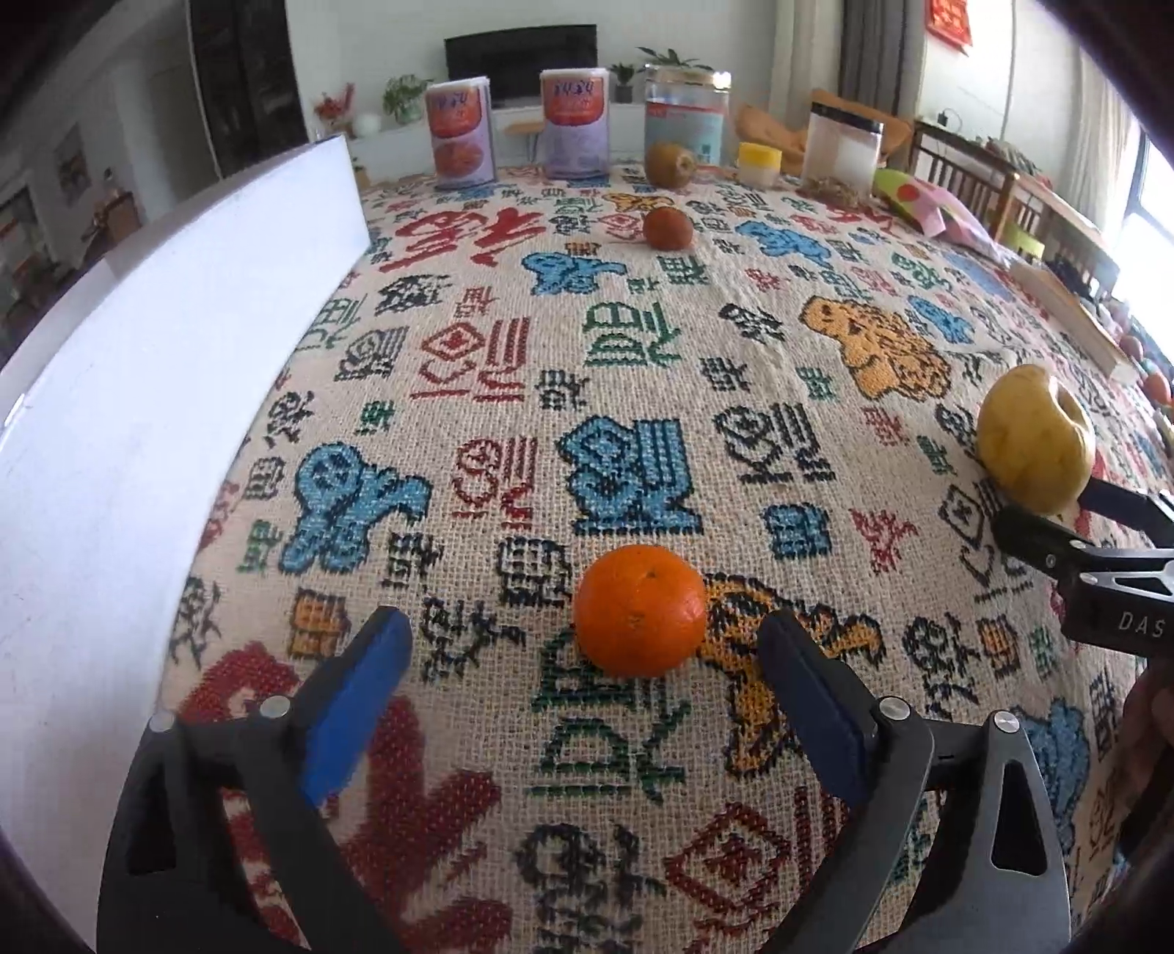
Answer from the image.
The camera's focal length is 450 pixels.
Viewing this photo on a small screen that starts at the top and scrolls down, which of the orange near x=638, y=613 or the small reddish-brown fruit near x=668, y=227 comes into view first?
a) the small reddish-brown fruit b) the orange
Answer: a
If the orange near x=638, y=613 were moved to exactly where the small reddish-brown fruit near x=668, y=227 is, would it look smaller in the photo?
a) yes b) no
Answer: a
